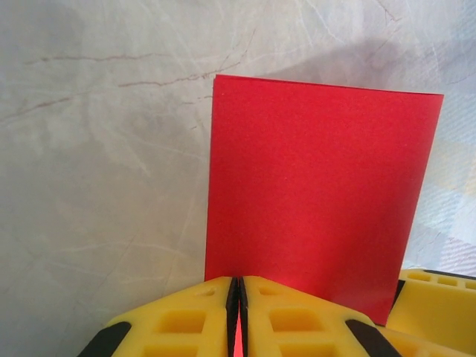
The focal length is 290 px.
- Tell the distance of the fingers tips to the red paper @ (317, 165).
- 1.8 in, roughly.
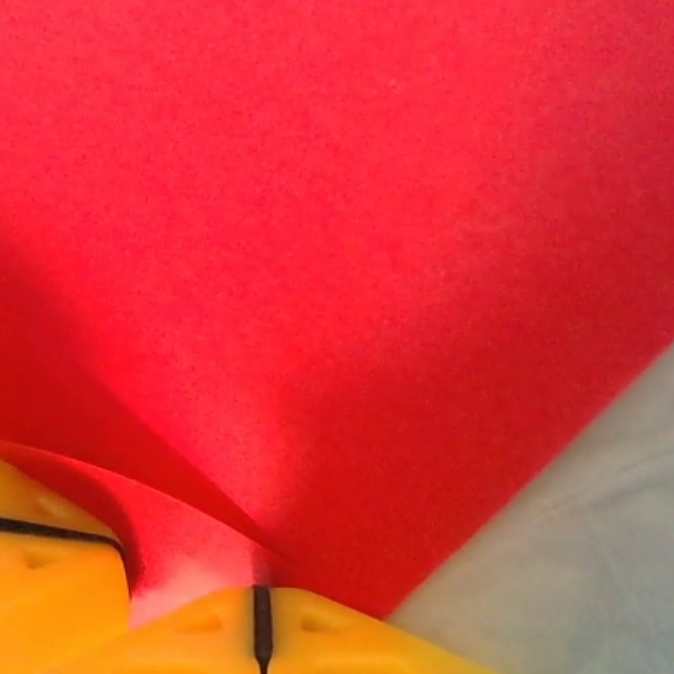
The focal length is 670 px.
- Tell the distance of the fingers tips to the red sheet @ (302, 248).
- 2.2 in, roughly.
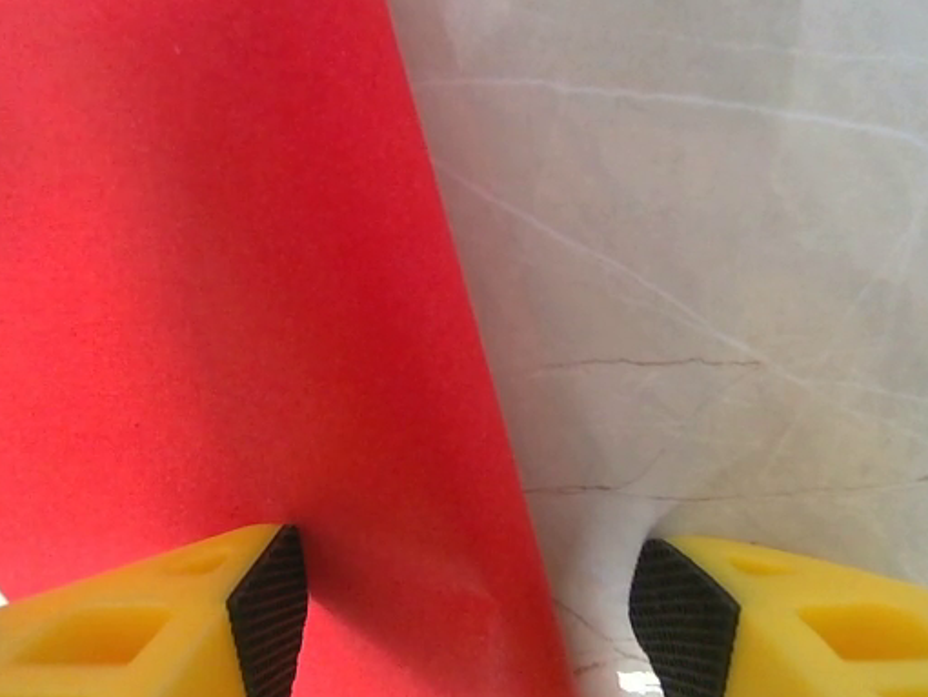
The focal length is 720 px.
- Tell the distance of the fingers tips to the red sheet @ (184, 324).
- 1.9 in, roughly.
